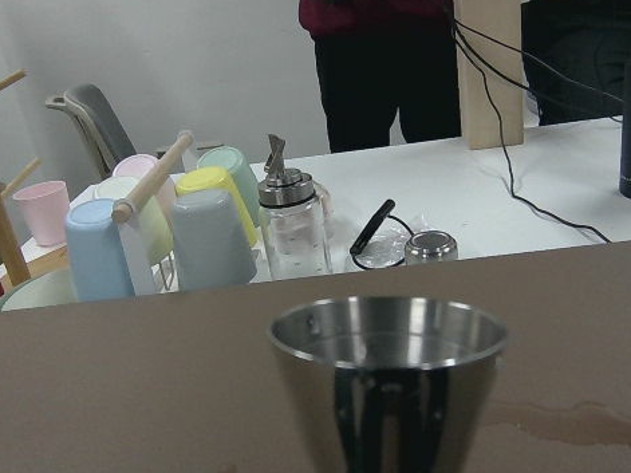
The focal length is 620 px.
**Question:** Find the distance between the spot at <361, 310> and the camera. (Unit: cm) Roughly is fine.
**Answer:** Around 20 centimetres.

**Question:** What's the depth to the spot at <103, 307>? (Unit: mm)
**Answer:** Around 523 millimetres.

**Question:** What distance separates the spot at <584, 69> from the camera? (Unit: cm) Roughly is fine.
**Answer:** Around 123 centimetres.

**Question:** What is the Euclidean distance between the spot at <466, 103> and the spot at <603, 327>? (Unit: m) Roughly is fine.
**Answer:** Around 0.71 metres.

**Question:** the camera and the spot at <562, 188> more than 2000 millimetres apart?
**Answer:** No.

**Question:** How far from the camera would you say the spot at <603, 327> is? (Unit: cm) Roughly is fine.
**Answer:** Around 39 centimetres.

